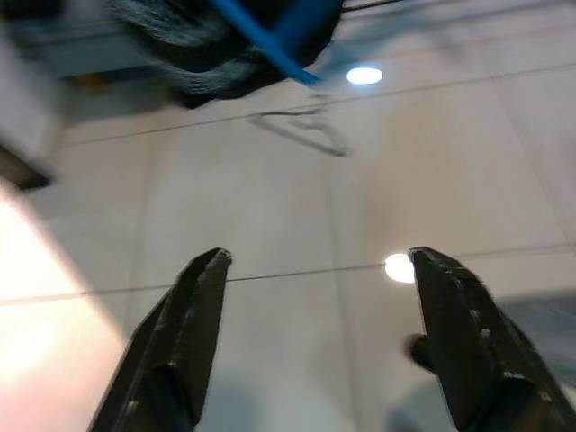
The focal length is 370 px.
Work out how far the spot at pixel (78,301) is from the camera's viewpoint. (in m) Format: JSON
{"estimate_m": 0.917}

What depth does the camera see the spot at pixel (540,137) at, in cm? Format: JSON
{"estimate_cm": 93.4}

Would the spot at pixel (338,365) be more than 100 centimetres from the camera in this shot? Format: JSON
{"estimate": false}

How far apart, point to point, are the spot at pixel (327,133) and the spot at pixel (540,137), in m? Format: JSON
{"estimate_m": 0.558}

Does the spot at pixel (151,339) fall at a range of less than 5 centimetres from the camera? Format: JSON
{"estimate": false}

